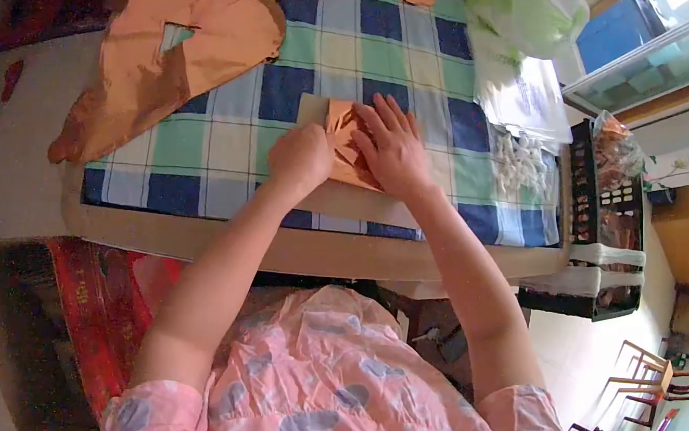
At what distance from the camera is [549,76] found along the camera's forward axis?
55.3 cm

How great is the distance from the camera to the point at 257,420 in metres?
0.21

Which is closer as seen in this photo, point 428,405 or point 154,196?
point 428,405

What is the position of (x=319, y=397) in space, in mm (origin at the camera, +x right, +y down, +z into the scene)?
(-20, 167, 258)

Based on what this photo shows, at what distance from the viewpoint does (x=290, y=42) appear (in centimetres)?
43.1

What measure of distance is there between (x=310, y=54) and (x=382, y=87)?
11.9 centimetres

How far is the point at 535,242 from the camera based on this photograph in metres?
0.51

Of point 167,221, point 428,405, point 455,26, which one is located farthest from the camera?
point 455,26

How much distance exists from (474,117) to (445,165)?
0.11 m

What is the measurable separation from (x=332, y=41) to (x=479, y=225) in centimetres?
36.8

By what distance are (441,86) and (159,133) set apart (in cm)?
44.2

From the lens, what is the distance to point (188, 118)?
1.262 feet

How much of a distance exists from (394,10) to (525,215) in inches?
17.13

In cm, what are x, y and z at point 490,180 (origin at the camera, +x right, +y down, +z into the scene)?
(23.5, -5.5, 47.5)

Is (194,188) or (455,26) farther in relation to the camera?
(455,26)

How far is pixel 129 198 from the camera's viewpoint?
1.160 ft

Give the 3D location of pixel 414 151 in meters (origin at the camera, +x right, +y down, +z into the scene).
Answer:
(0.095, -0.086, 0.420)

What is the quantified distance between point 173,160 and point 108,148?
0.11 meters

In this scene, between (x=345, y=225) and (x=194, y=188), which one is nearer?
(x=194, y=188)

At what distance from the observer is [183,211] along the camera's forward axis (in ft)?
1.21

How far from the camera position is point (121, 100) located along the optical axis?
35.9 cm

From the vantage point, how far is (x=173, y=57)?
0.39 meters

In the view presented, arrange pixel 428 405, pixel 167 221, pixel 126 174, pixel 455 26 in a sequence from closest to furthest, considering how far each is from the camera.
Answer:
pixel 428 405, pixel 167 221, pixel 126 174, pixel 455 26
